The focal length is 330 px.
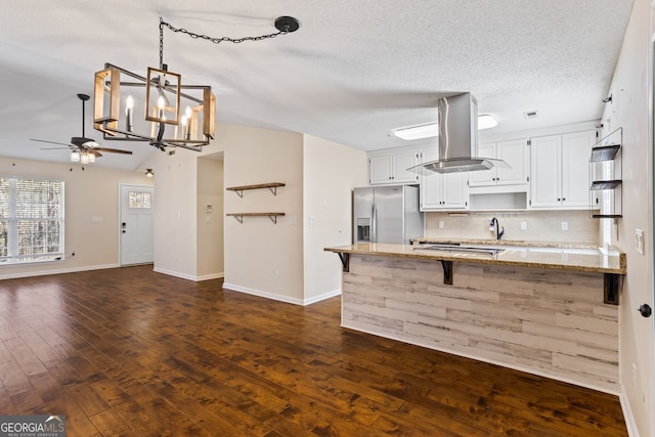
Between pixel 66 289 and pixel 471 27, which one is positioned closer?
pixel 471 27

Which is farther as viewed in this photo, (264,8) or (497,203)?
(497,203)

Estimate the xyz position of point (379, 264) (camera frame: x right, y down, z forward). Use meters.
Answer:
(0.54, 0.48, 3.43)

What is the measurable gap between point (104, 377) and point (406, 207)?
407 cm

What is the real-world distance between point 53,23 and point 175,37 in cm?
85

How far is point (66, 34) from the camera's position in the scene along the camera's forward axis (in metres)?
2.55

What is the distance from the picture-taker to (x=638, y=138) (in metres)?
1.66

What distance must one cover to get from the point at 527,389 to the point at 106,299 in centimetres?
550

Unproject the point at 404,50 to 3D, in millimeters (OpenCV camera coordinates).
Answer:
(574, -1247, 2434)

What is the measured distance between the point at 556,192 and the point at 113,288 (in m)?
7.09

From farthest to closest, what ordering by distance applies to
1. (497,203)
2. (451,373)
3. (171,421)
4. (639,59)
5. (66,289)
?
1. (66,289)
2. (497,203)
3. (451,373)
4. (171,421)
5. (639,59)

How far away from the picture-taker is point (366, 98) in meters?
3.40

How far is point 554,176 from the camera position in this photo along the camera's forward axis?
4.14m

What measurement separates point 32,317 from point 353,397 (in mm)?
4290

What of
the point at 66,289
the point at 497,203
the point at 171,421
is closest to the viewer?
the point at 171,421

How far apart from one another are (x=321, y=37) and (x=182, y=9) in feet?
3.04

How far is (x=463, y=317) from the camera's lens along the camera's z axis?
9.49 feet

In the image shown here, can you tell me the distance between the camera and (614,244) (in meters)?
2.78

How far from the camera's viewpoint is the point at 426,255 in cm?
288

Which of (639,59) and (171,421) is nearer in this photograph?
(639,59)

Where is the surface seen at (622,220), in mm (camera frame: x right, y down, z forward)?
(1998, 14, 2217)

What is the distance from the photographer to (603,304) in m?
2.28

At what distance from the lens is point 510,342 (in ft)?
8.71
